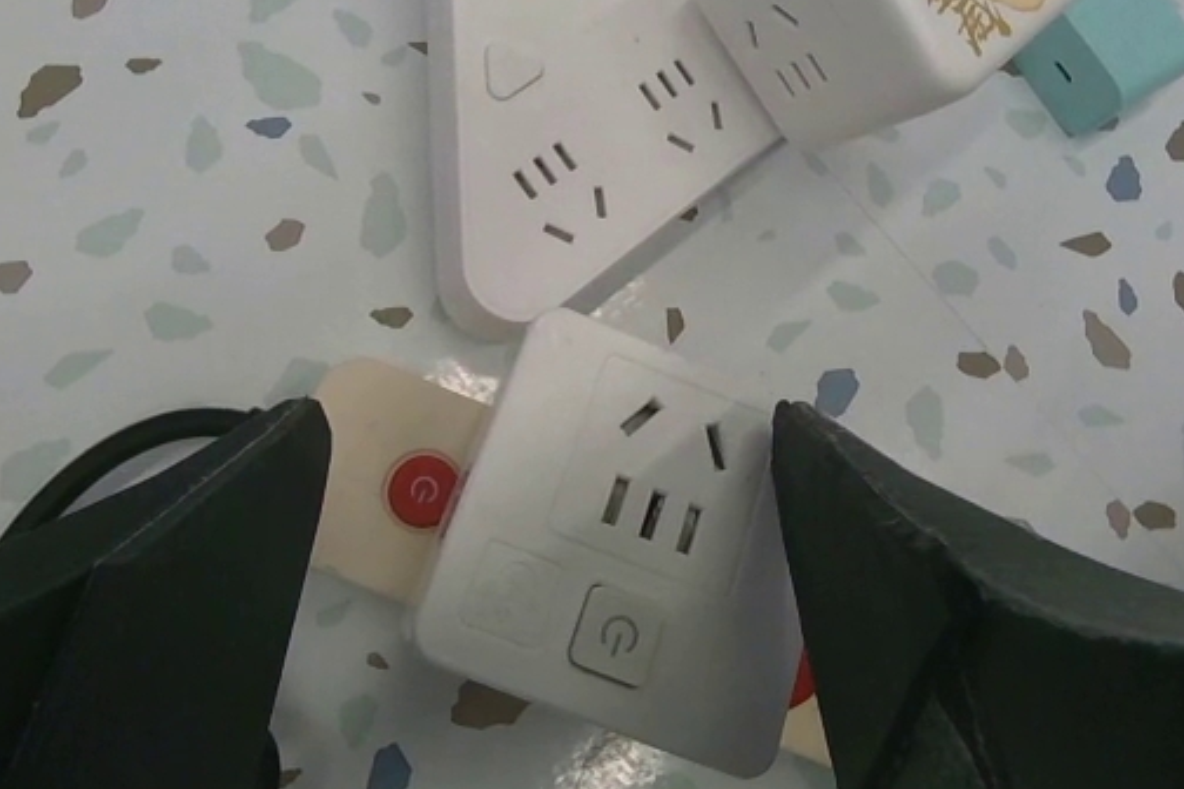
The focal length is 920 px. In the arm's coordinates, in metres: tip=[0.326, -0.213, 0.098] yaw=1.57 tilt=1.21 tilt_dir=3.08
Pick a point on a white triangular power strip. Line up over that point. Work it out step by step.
White triangular power strip: pixel (595, 109)
Where the gripper would land: (547, 419)
Offset right in the image ≈ 0.016 m
Offset up in the image ≈ 0.089 m
Image right, in the arm's axes = (cos(yaw), sin(yaw)) = (cos(1.57), sin(1.57)) = (0.001, 1.000)
Image up, in the arm's axes = (-sin(yaw), cos(yaw)) = (-1.000, 0.001)
Move = offset right × image right + offset up × image up = 0.016 × (0.001, 1.000) + 0.089 × (-1.000, 0.001) = (-0.089, 0.016) m
Goal = tip + move = (0.326, -0.213) + (-0.089, 0.016) = (0.237, -0.197) m
Distance to move = √((-0.089)² + 0.016²) = 0.090 m
Lined up before the move (within 0.02 m)? 0.090 ≥ 0.02, so no
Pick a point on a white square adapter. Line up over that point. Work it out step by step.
White square adapter: pixel (611, 583)
Where the gripper would land: (547, 419)
Offset right in the image ≈ 0.010 m
Offset up in the image ≈ -0.025 m
Image right, in the arm's axes = (cos(yaw), sin(yaw)) = (cos(1.57), sin(1.57)) = (0.001, 1.000)
Image up, in the arm's axes = (-sin(yaw), cos(yaw)) = (-1.000, 0.001)
Move = offset right × image right + offset up × image up = 0.010 × (0.001, 1.000) + (-0.025) × (-1.000, 0.001) = (0.025, 0.010) m
Goal = tip + move = (0.326, -0.213) + (0.025, 0.010) = (0.351, -0.203) m
Distance to move = √(0.025² + 0.010²) = 0.027 m
Lined up before the move (within 0.02 m)? 0.027 ≥ 0.02, so no
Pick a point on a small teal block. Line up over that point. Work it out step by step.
Small teal block: pixel (1124, 43)
Where the gripper would land: (547, 419)
Offset right in the image ≈ 0.187 m
Offset up in the image ≈ 0.138 m
Image right, in the arm's axes = (cos(yaw), sin(yaw)) = (cos(1.57), sin(1.57)) = (0.001, 1.000)
Image up, in the arm's axes = (-sin(yaw), cos(yaw)) = (-1.000, 0.001)
Move = offset right × image right + offset up × image up = 0.187 × (0.001, 1.000) + 0.138 × (-1.000, 0.001) = (-0.138, 0.187) m
Goal = tip + move = (0.326, -0.213) + (-0.138, 0.187) = (0.188, -0.026) m
Distance to move = √((-0.138)² + 0.187²) = 0.232 m
Lined up before the move (within 0.02 m)? 0.232 ≥ 0.02, so no
